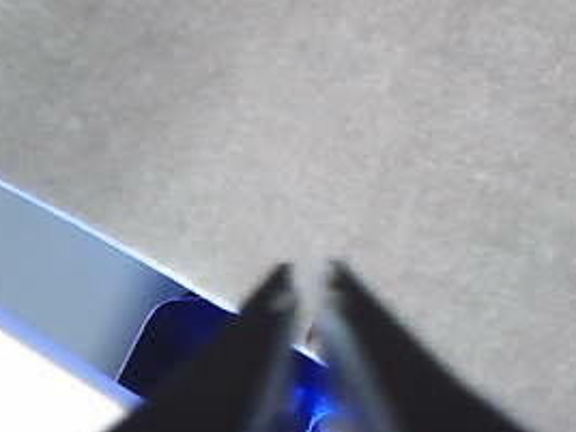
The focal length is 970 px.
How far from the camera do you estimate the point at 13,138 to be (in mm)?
410

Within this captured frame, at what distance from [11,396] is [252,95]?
149mm

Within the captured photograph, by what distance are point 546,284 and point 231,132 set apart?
0.131 m

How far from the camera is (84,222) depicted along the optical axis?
39.3cm

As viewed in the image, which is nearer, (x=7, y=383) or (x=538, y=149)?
(x=538, y=149)

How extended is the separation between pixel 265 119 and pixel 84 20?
9.6cm

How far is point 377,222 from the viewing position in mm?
349

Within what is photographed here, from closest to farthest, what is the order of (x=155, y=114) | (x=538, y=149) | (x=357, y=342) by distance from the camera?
(x=357, y=342), (x=538, y=149), (x=155, y=114)

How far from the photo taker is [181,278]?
14.75 inches

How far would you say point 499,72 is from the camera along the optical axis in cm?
33.9

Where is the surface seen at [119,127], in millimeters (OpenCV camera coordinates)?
(-68, -36, 393)

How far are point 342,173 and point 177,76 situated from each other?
0.082m

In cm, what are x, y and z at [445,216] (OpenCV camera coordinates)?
(5.5, 0.0, 34.0)

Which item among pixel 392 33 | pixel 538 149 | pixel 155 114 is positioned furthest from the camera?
pixel 155 114

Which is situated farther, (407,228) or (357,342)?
(407,228)

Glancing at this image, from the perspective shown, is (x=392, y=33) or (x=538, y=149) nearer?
(x=538, y=149)

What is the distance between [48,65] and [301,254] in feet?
0.464

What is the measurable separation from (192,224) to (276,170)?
3.9 cm

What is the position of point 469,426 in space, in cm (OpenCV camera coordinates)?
(1.6, 1.9, 9.0)

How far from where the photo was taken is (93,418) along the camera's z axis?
0.373 meters

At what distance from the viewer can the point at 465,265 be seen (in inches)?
13.21

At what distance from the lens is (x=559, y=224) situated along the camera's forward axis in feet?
1.068

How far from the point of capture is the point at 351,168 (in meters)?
0.355
